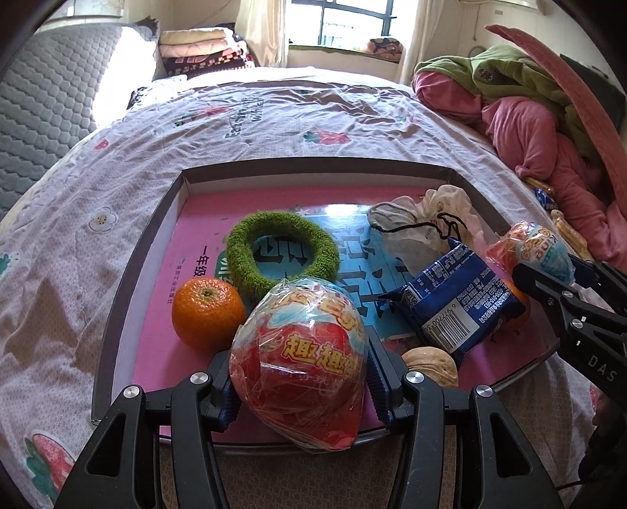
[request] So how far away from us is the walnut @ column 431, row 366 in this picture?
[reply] About 9.1 cm.
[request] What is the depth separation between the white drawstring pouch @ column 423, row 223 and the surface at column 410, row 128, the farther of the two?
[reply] Looks like 24.3 cm.
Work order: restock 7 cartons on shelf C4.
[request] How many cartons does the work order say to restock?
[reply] 7 cartons
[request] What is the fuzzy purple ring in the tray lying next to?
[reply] The ring is green, not purple.
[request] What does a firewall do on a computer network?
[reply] It filters network traffic to block unwanted connections.
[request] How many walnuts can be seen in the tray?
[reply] There is one walnut in the tray.
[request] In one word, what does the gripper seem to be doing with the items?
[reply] Grasping
